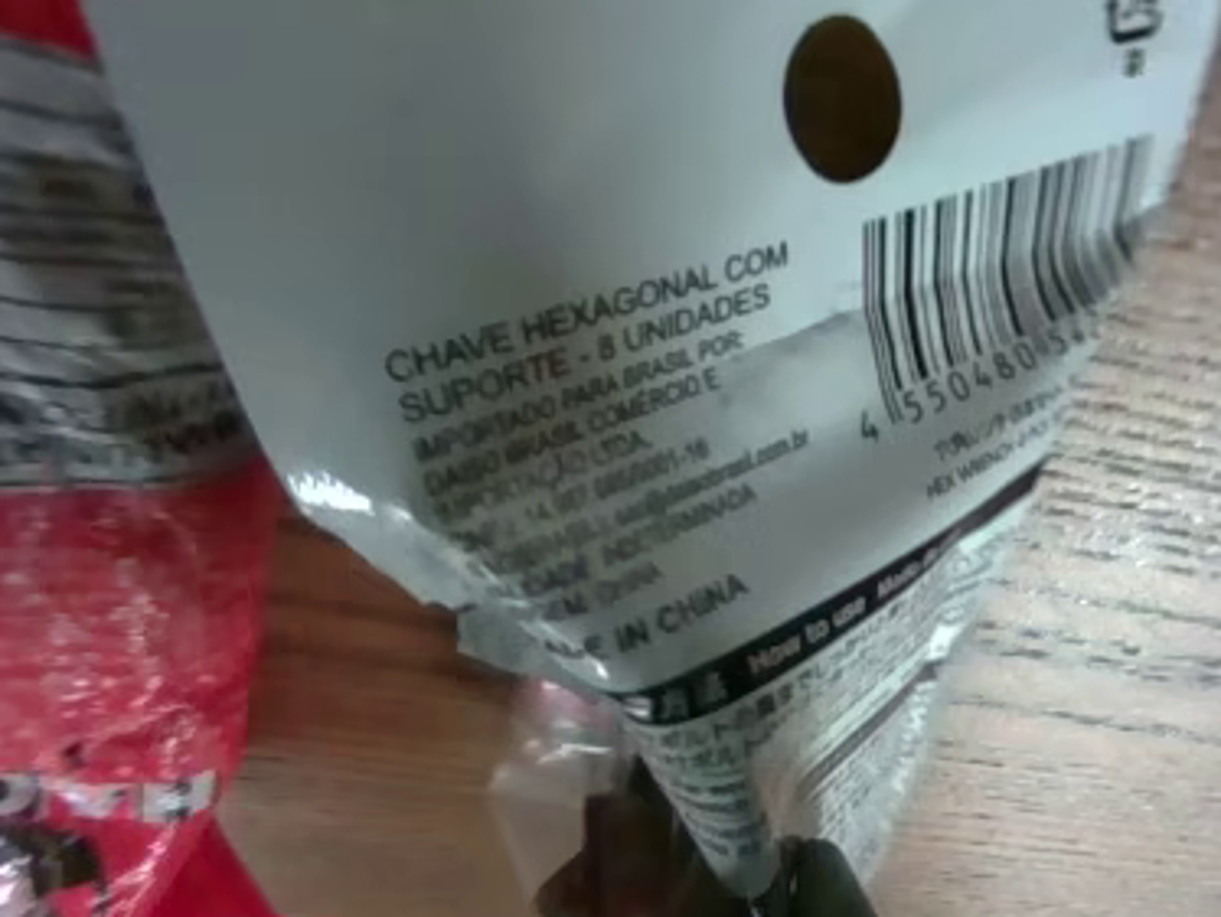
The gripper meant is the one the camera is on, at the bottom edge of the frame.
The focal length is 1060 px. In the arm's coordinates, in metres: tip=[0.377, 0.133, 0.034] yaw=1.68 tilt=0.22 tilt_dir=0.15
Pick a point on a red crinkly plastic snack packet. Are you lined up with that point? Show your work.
Red crinkly plastic snack packet: pixel (4, 494)
Spot straight below the gripper: (759, 594)
Gap right in the picture ≈ -0.053 m
Gap up in the picture ≈ 0.041 m
Picture right, in the arm's axes = (cos(yaw), sin(yaw)) = (cos(1.68), sin(1.68)) = (-0.109, 0.994)
Picture up, in the arm's axes = (-sin(yaw), cos(yaw)) = (-0.994, -0.109)
Move = gap right * picture right + gap up * picture up = -0.053 * (-0.109, 0.994) + 0.041 * (-0.994, -0.109) = (-0.035, -0.057) m
New position = tip + move = (0.377, 0.133) + (-0.035, -0.057) = (0.342, 0.076) m
Distance to move = sqrt((-0.035)^2 + (-0.057)^2) = 0.067 m
Lined up (within 0.02 m)? 0.067 >= 0.02, so no
